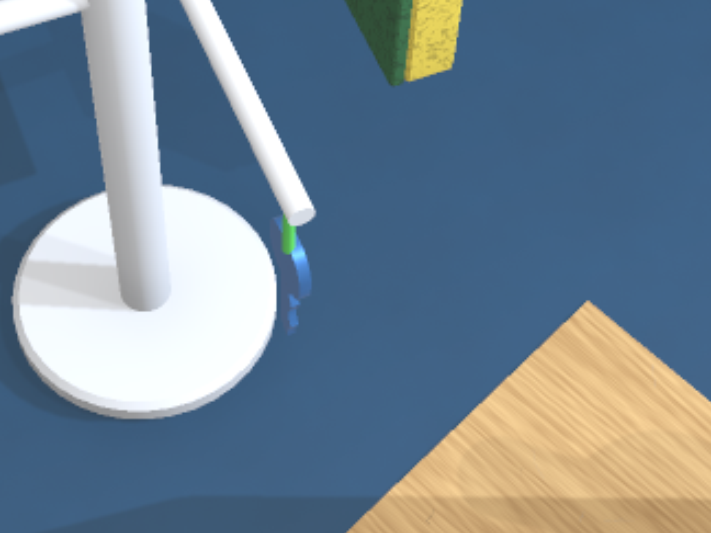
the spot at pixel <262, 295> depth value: 774 mm
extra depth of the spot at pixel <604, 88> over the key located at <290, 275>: 384 mm
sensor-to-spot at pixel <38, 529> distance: 731 mm
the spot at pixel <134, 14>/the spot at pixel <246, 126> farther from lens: The spot at pixel <134, 14>
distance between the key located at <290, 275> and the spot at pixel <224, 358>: 289 mm
